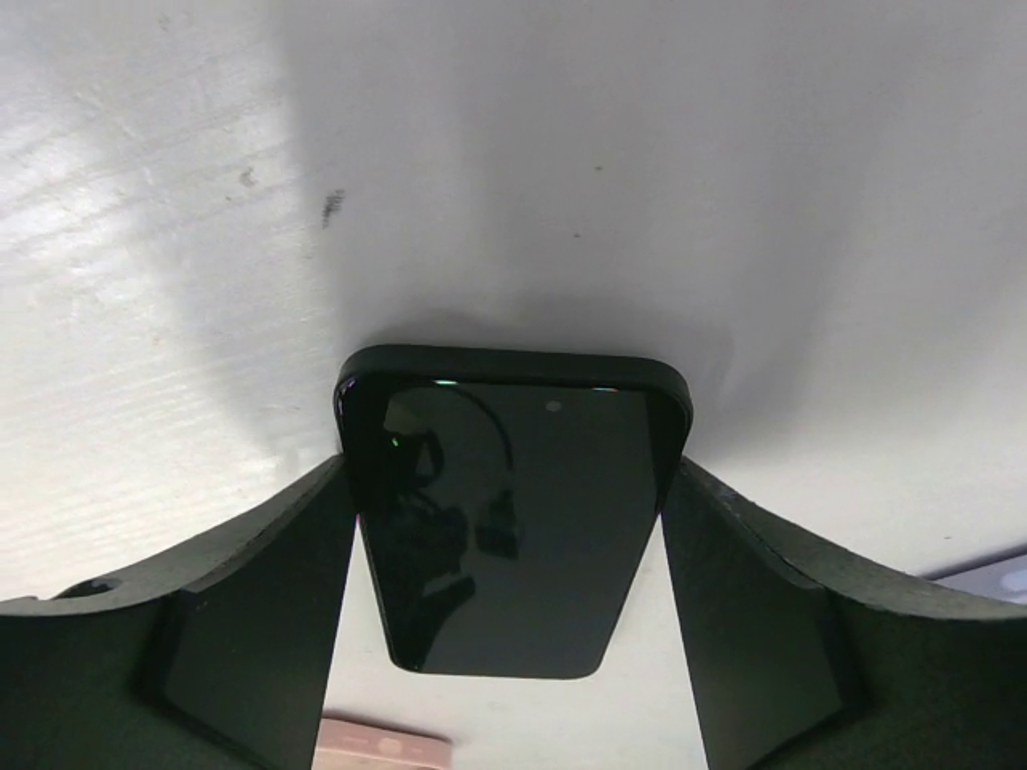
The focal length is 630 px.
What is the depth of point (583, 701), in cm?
23.8
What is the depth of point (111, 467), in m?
0.148
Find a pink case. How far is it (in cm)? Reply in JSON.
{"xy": [347, 745], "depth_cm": 26.3}
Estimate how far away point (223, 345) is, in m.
0.121
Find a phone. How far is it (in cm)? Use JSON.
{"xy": [511, 474], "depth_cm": 13.1}
